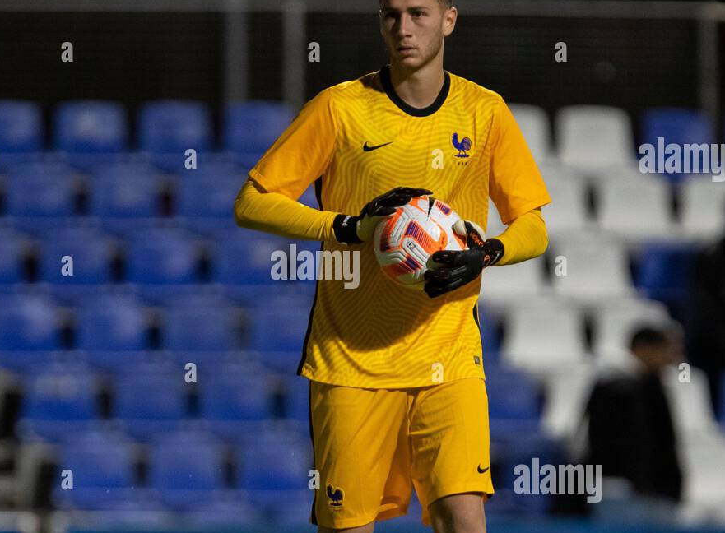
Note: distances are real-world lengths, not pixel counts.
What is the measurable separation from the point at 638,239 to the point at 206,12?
3189mm

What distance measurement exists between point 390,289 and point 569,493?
12.7ft

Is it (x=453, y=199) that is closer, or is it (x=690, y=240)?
(x=453, y=199)

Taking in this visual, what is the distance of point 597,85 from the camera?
438 inches

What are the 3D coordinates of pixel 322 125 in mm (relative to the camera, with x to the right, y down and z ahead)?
(-123, -438, 5127)

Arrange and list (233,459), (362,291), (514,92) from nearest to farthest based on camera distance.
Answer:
(362,291), (233,459), (514,92)

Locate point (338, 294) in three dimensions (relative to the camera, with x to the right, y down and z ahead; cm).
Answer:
(-8, 9, 518)

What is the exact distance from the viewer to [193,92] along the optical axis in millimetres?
11112

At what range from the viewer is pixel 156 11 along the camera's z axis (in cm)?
1078

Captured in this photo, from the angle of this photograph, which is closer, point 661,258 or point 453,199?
point 453,199

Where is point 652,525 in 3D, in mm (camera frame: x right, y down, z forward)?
(1409, 1260, 8032)

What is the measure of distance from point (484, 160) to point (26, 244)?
19.0ft

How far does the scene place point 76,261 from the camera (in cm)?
1016

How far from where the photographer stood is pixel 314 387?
16.8 ft

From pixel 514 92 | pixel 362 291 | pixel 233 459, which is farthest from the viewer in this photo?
pixel 514 92

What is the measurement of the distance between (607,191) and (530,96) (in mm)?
819

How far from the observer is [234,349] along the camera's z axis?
968cm

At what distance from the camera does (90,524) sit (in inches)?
313

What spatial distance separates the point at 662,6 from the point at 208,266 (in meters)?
3.42

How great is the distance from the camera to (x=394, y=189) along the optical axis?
4957mm

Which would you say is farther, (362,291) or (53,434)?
(53,434)

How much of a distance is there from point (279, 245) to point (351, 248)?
4948mm

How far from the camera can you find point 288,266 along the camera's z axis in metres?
9.34
